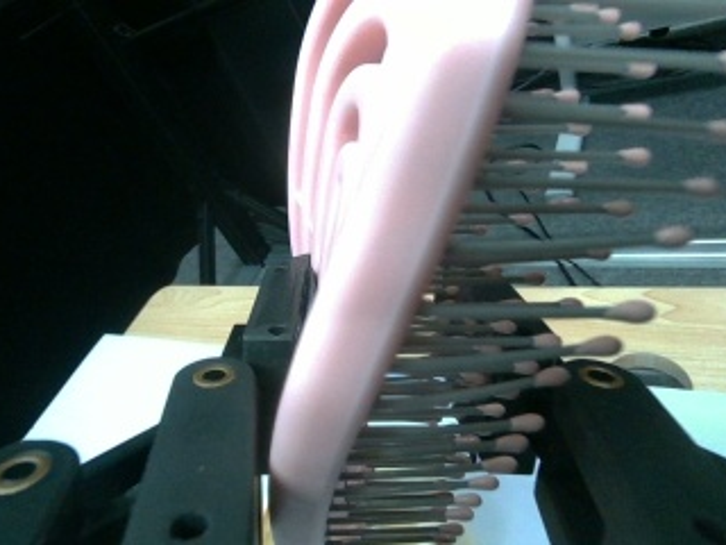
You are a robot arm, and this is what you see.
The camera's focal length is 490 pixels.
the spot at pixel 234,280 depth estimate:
65.4 in
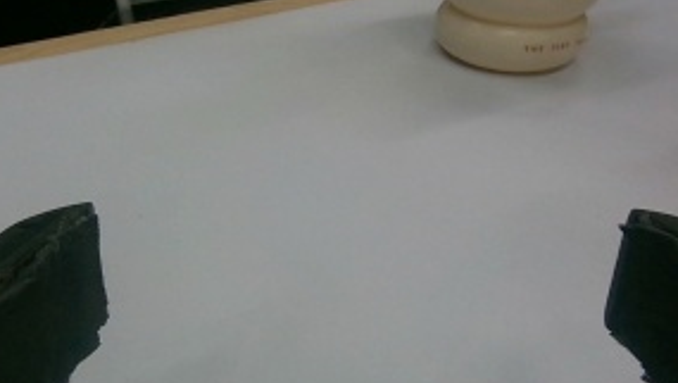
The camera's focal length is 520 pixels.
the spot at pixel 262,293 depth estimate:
7.8 in
